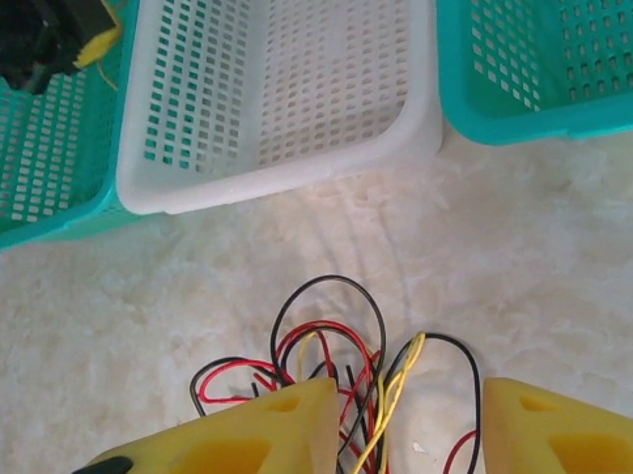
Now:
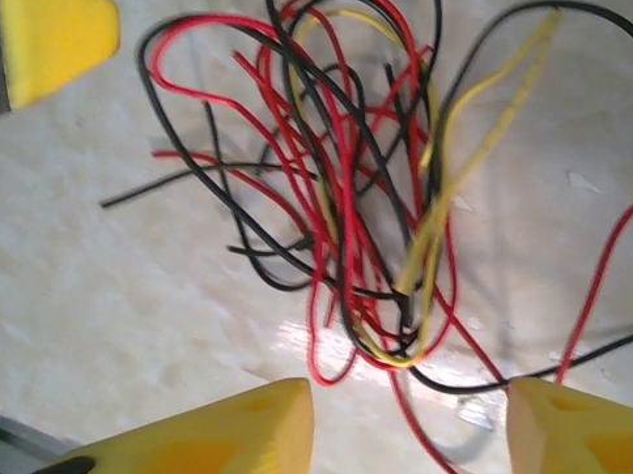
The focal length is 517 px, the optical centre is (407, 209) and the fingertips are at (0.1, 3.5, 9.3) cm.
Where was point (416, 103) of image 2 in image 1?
[371, 390]
